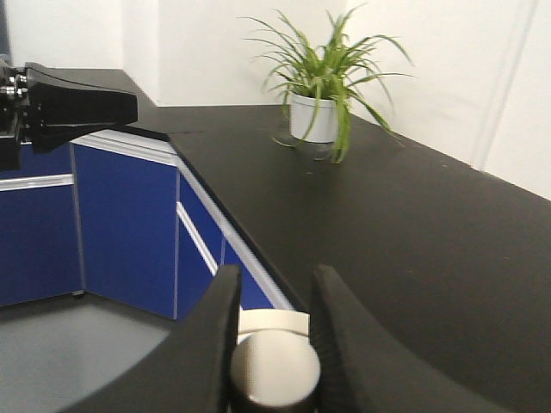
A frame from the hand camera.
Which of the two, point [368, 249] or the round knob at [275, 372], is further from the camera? point [368, 249]
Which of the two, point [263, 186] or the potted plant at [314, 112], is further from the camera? the potted plant at [314, 112]
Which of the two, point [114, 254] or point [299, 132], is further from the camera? point [114, 254]
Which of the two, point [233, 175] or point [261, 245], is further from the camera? point [233, 175]
